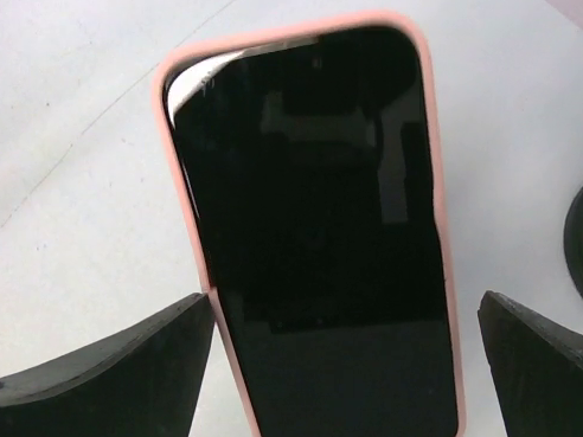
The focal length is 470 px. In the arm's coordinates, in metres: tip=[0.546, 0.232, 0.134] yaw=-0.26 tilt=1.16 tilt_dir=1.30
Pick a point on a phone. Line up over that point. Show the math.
Phone: pixel (313, 233)
Where the gripper would land: (345, 302)
Gap right in the picture: about -0.009 m
Gap up in the picture: about 0.019 m
Picture right, in the arm's axes = (cos(yaw), sin(yaw)) = (cos(-0.26), sin(-0.26)) = (0.966, -0.257)
Picture up, in the arm's axes = (-sin(yaw), cos(yaw)) = (0.257, 0.966)
Move = gap right * picture right + gap up * picture up = -0.009 * (0.966, -0.257) + 0.019 * (0.257, 0.966) = (-0.004, 0.021) m
Target = tip + move = (0.546, 0.232) + (-0.004, 0.021) = (0.542, 0.253) m
Length of the move = sqrt((-0.004)^2 + 0.021^2) = 0.021 m
Lined up already (within 0.02 m)? 0.021 >= 0.02, so no
